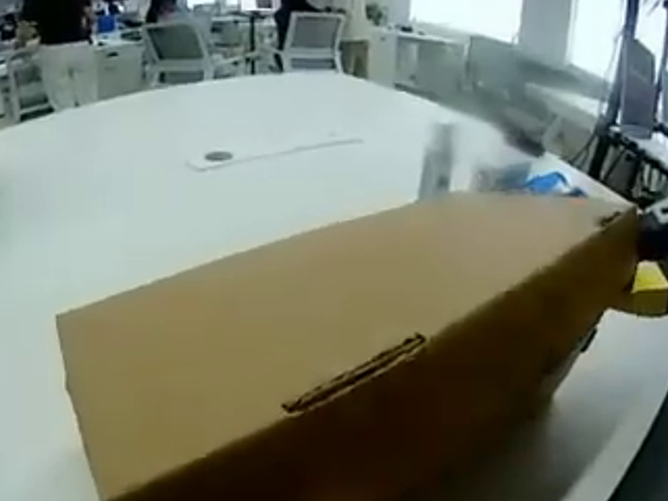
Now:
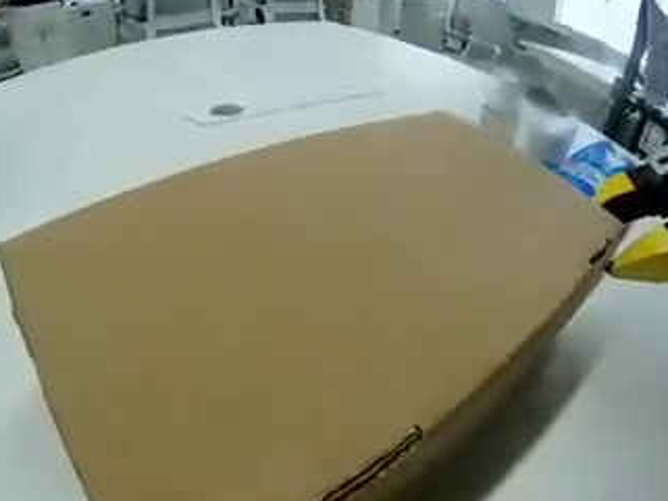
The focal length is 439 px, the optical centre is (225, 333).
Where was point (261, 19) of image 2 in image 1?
[279, 64]
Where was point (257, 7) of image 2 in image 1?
[275, 52]
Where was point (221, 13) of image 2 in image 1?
[244, 56]
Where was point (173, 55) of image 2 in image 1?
[185, 103]
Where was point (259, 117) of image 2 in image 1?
[246, 162]
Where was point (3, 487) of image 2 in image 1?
[17, 419]
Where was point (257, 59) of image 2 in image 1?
[257, 109]
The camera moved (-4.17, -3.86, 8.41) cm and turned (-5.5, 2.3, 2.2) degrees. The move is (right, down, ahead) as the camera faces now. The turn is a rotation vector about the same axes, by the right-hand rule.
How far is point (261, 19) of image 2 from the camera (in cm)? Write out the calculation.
In image 1: (279, 64)
Lens distortion: too large to triangulate
Depth ≈ 244.5 cm
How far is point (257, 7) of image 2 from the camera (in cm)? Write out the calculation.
In image 1: (275, 52)
Lens distortion: too large to triangulate
Depth ≈ 236.9 cm
